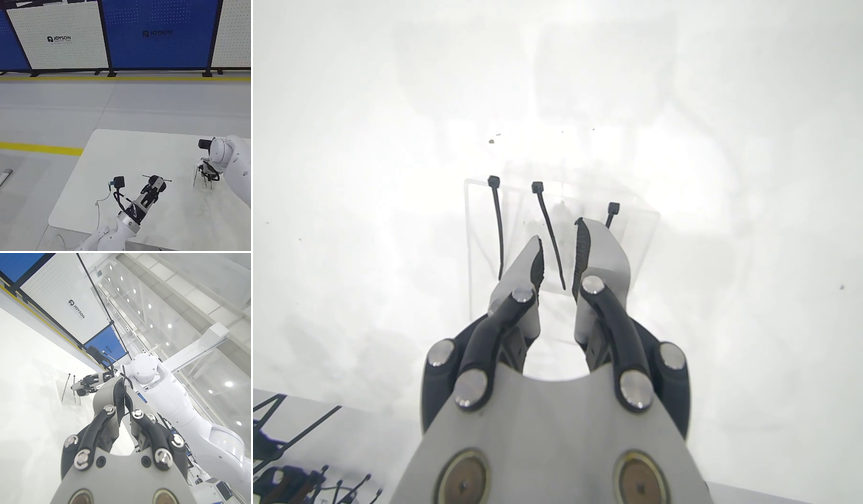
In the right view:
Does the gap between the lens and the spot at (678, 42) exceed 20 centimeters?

No

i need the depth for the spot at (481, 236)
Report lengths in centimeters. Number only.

15.9

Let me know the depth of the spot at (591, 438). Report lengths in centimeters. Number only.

5.0

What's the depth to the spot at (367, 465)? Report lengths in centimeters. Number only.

230.5

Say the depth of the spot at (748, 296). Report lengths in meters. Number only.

0.155

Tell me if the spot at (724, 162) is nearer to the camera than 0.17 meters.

Yes

